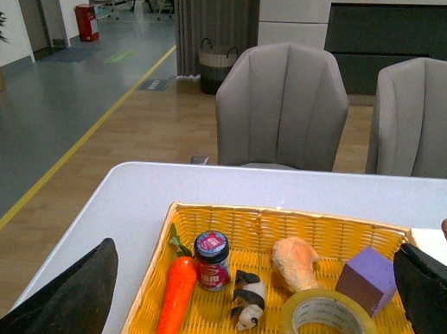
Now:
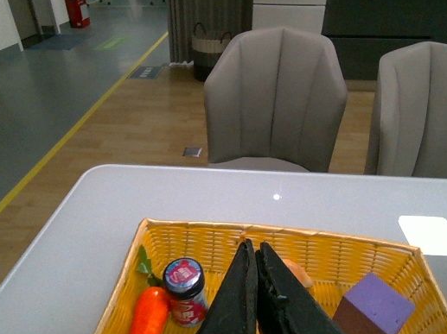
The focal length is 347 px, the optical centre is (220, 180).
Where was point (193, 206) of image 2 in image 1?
[211, 198]
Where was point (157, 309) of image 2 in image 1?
[188, 274]
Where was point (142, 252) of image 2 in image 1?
[173, 228]
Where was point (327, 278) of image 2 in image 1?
[331, 255]
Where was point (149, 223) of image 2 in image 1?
[177, 206]
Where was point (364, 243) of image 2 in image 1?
[363, 225]
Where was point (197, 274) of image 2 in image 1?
[223, 243]
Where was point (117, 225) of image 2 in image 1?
[144, 213]
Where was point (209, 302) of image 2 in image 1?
[231, 272]
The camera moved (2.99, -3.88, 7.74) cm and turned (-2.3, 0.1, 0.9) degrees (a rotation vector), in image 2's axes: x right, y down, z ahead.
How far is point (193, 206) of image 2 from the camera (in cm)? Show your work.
In image 1: (211, 198)
Lens distortion: small
With the camera's turn undone = (211, 198) rotated by (2.3, -0.1, -0.9) degrees = (211, 184)
Disparity in y = 184 − 206 = -22 px
Pixels from centre = 184 − 180 = 4 px
Depth = (focal length × move down − pixels from centre × move ahead) ÷ disparity = (347 × (-3.88) − 4 × 7.74) ÷ (-22) = (-1346.36 − 30.96) ÷ (-22) = -1377.32 ÷ (-22) = 62.6 cm
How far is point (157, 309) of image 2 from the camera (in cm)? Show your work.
In image 1: (188, 274)
Lens distortion: small
With the camera's turn undone = (188, 274) rotated by (2.3, -0.1, -0.9) degrees = (189, 260)
Disparity in y = 260 − 309 = -49 px
Pixels from centre = 260 − 180 = 80 px
Depth = (focal length × move down − pixels from centre × move ahead) ÷ disparity = (347 × (-3.88) − 80 × 7.74) ÷ (-49) = (-1346.36 − 619.2) ÷ (-49) = -1965.56 ÷ (-49) = 40.1 cm
